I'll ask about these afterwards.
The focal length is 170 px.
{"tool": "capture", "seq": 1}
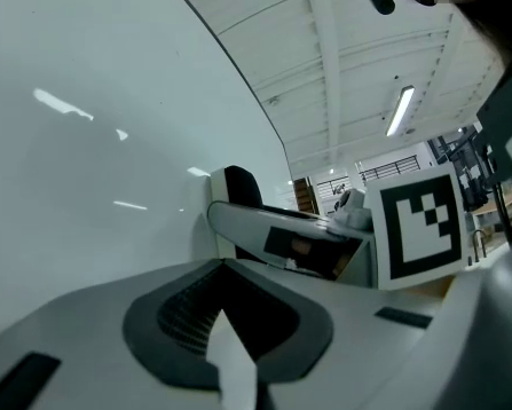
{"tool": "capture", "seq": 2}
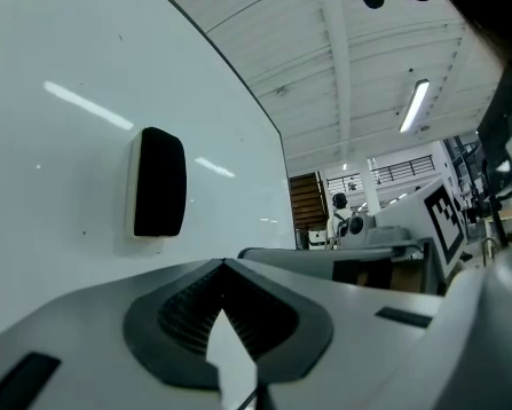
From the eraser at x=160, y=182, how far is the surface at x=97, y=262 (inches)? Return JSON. {"answer_in": 3.8}
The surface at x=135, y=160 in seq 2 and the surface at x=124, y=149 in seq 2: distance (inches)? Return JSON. {"answer_in": 0.8}
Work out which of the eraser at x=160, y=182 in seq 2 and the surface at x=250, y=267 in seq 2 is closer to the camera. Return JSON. {"answer": "surface at x=250, y=267 in seq 2"}
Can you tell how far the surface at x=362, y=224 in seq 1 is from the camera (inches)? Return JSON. {"answer_in": 4.6}
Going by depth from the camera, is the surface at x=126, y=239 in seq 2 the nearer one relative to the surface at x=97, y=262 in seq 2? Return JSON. {"answer": false}
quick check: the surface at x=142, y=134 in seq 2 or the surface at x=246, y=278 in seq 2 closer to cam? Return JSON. {"answer": "surface at x=246, y=278 in seq 2"}
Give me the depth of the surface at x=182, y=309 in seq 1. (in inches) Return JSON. {"answer_in": 2.7}
